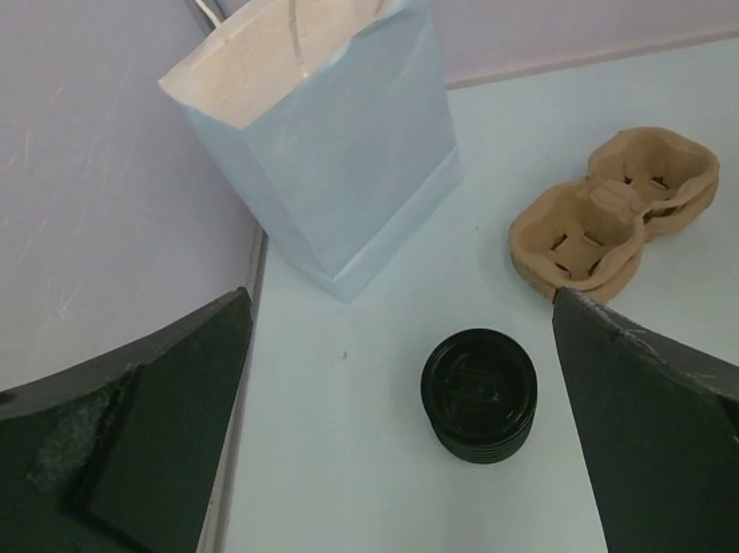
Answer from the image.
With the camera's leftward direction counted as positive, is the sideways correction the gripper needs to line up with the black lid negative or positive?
negative
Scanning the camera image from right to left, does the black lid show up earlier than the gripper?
yes
